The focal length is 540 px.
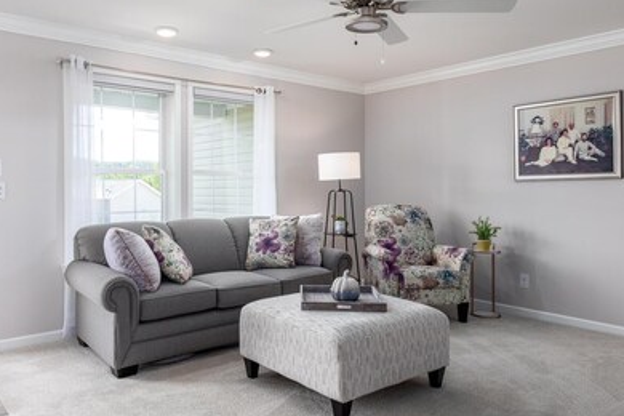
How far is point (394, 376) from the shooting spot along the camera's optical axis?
281 centimetres

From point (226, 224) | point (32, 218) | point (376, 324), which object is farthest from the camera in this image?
point (226, 224)

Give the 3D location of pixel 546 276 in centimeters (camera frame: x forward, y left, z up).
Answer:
(489, -204, -61)

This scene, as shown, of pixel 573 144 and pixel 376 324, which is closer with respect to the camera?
pixel 376 324

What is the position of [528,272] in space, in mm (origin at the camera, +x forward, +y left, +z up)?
(5020, -1943, -597)

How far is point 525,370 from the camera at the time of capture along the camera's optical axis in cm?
349

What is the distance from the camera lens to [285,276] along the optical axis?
14.0 feet

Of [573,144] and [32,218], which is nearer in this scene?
[32,218]

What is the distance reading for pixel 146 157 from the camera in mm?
4612

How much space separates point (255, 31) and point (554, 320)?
11.5ft

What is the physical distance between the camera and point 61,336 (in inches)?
157

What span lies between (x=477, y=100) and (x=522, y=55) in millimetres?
548

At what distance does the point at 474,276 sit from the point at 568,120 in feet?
5.35

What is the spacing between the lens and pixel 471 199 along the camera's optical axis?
5.43 meters

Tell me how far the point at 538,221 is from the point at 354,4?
2.93 m

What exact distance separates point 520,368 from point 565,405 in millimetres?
612

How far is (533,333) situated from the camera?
443cm

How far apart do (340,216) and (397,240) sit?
3.44ft

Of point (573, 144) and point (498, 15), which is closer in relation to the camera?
point (498, 15)

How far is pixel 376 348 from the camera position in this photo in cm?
272

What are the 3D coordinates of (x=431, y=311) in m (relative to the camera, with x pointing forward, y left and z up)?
(3.08, -0.67, -0.59)

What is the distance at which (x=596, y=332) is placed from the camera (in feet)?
14.8

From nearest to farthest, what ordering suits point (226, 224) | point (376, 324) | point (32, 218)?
point (376, 324) → point (32, 218) → point (226, 224)
